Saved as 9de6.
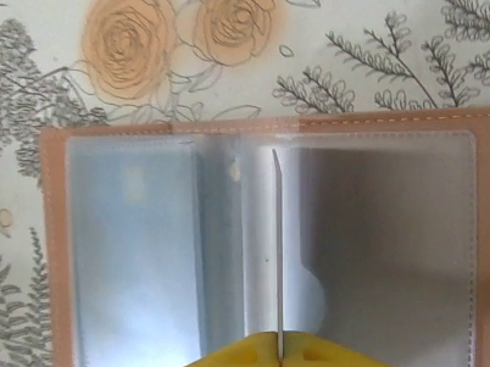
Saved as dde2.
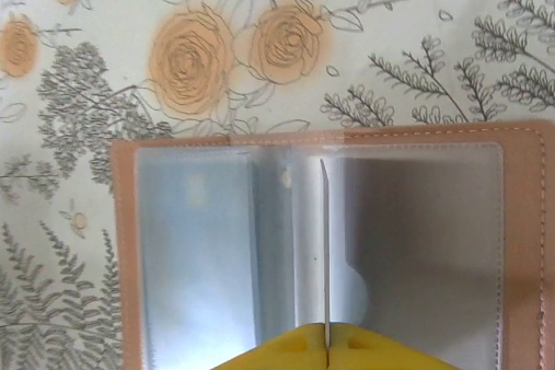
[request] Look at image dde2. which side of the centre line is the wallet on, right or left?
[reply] right
